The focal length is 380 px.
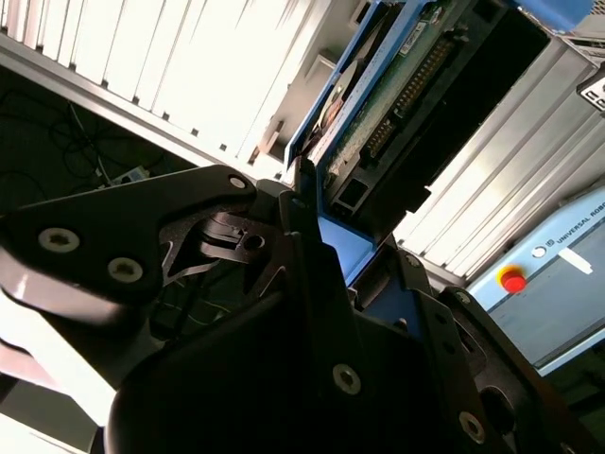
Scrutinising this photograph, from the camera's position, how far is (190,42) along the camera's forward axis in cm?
41.8

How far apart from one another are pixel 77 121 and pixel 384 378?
153.5 cm

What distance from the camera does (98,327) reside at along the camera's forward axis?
2.64 inches

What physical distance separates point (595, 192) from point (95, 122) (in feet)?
4.678

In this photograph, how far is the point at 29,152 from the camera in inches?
54.23

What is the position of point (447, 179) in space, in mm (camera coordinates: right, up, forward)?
(189, 60, 483)

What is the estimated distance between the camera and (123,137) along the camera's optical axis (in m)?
1.338

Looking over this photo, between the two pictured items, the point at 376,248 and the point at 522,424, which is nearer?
the point at 522,424

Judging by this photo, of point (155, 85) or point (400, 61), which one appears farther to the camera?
point (155, 85)

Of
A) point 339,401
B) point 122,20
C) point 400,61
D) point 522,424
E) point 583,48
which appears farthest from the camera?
point 122,20

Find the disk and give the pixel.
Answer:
(352, 79)

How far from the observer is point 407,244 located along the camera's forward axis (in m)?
0.534

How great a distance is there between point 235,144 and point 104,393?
0.436 m

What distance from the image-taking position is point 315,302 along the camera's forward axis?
0.080 metres

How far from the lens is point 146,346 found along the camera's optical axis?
7.0 centimetres

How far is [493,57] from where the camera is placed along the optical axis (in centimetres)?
10.8

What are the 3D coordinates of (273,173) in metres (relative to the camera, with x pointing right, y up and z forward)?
(-0.036, 0.068, 0.494)

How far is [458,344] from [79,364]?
8.2cm
